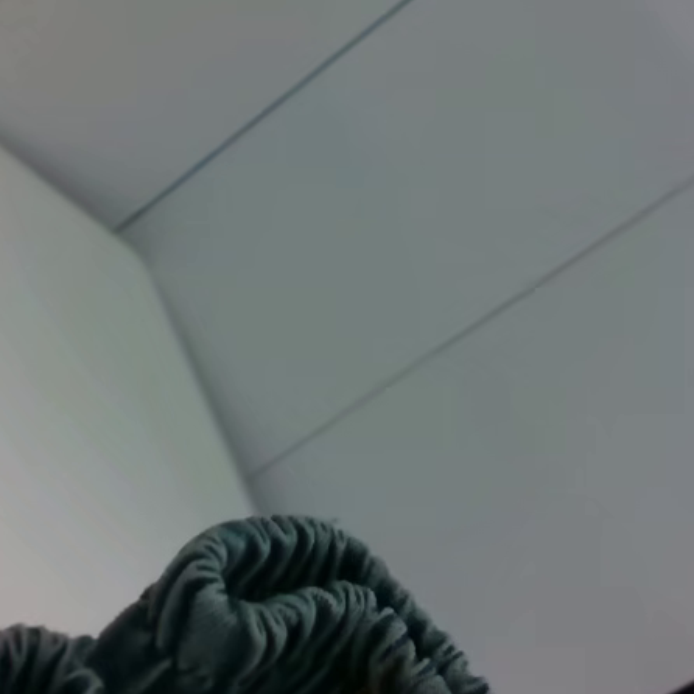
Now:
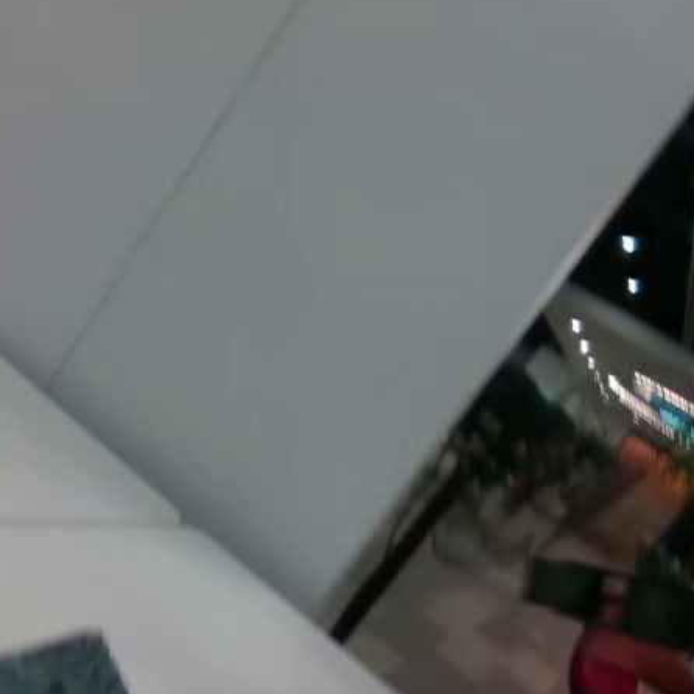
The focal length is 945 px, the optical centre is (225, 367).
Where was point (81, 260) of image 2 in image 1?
[329, 375]
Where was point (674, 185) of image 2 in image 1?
out of view
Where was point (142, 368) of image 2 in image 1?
[345, 503]
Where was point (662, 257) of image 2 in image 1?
out of view
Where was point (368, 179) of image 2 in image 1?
[651, 426]
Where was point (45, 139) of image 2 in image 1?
[342, 247]
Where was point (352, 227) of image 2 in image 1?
[615, 467]
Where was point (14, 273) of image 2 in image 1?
[263, 358]
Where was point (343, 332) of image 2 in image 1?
[562, 566]
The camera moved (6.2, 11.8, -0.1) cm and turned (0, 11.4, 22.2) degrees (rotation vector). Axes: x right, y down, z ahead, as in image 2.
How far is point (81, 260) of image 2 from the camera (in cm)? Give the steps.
Match in image 1: (329, 375)
Lens distortion: small
Without the rotation = (329, 375) rotated by (0, -11.4, -22.2) degrees = (140, 371)
Parallax in y = 371 - 260 = 111 px
Pixels from centre = 371 - 367 = 4 px
Depth = (focal length * move down - pixels from centre * move ahead) / parallax = (945 * 11.8 - 4 * (-0.1)) / 111 = (11151 - (-0.4)) / 111 = 11151.4 / 111 = 100.5 cm
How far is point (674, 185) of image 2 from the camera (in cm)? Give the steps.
Match in image 1: out of view, so can't triangulate
Estimated depth ~ 433.3 cm
